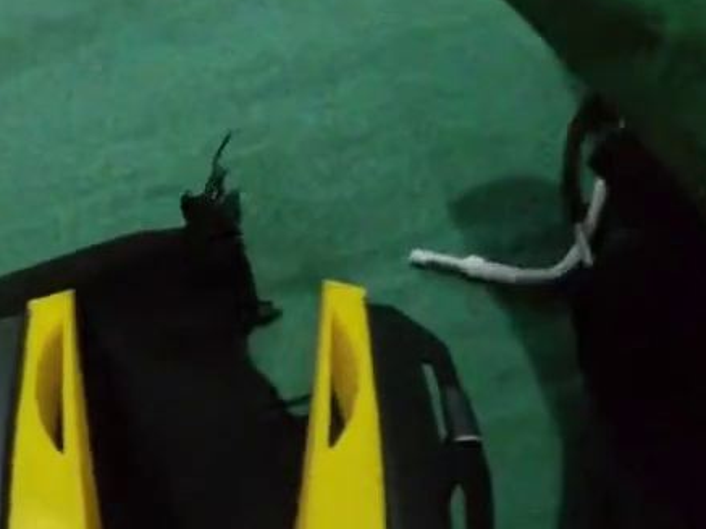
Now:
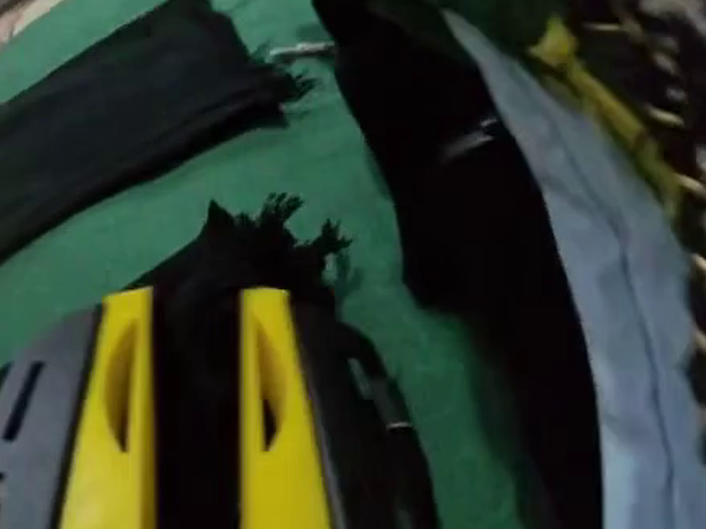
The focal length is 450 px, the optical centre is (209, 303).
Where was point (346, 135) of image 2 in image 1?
[543, 503]
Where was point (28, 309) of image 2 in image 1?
out of view
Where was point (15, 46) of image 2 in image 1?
out of view
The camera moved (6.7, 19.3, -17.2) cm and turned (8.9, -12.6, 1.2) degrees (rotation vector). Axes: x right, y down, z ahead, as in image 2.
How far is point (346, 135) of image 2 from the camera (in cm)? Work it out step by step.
In image 1: (543, 503)
Lens distortion: too large to triangulate
Depth by eye ≈ 26.0 cm
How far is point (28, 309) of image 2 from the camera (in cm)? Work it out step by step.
In image 1: out of view, so can't triangulate
Depth by eye ≈ 30.9 cm
